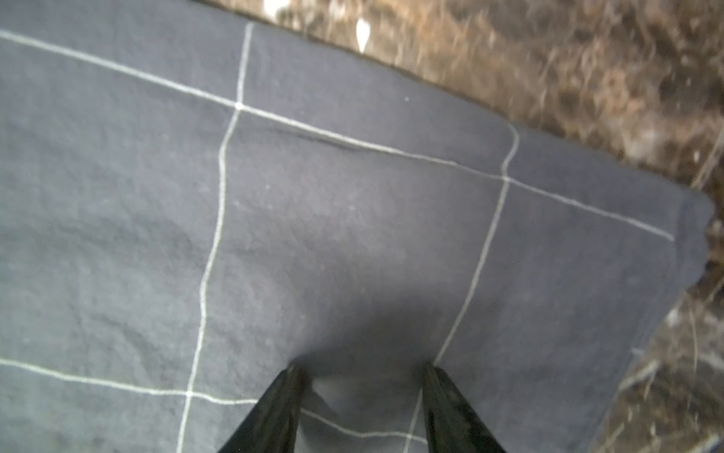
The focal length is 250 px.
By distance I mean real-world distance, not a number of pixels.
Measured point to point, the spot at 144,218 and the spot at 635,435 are 0.22 m apart.
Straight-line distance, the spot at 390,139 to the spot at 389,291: 0.05 m.
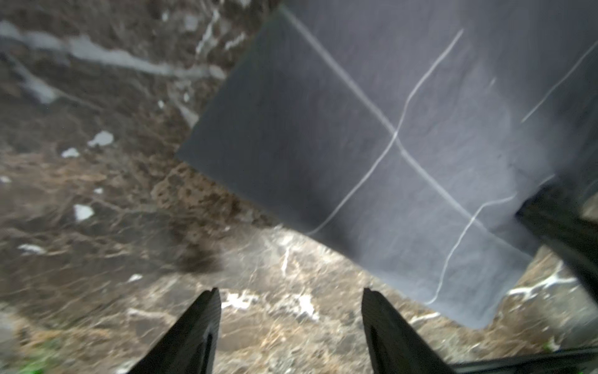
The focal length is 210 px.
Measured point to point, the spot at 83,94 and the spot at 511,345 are 0.41 m apart.
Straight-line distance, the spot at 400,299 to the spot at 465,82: 0.14 m.
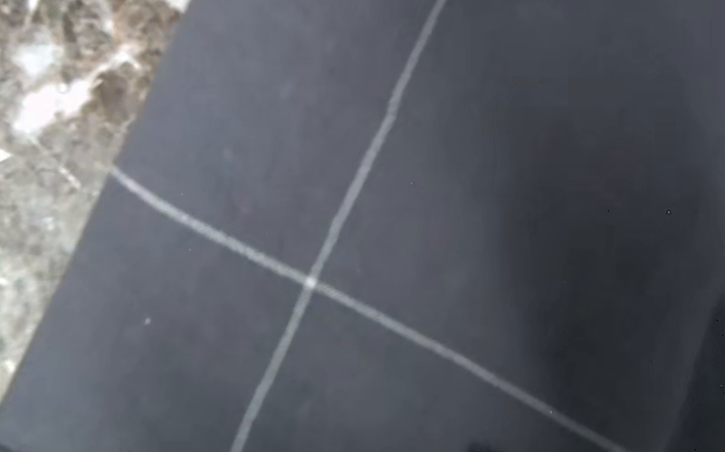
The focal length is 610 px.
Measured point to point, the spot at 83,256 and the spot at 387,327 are 0.05 m apart.
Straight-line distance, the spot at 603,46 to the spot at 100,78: 0.09 m.
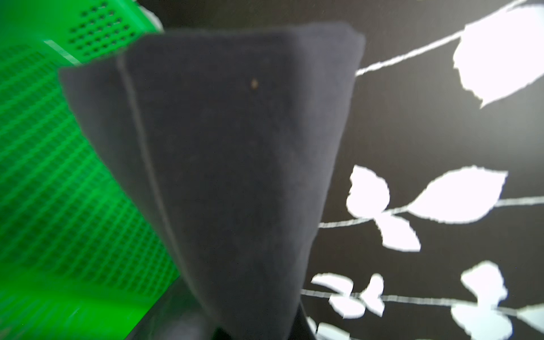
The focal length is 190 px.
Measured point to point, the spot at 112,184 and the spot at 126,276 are 0.10 m apart.
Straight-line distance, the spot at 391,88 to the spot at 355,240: 0.23 m.
